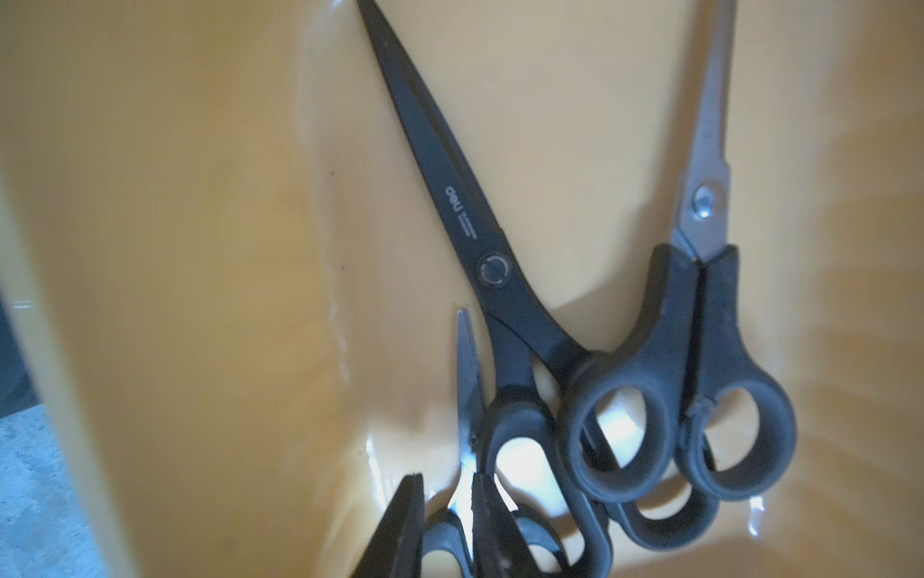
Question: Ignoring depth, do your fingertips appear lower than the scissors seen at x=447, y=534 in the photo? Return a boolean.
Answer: false

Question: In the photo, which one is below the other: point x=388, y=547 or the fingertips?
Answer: point x=388, y=547

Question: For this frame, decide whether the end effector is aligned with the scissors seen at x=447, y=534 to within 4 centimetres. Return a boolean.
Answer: true

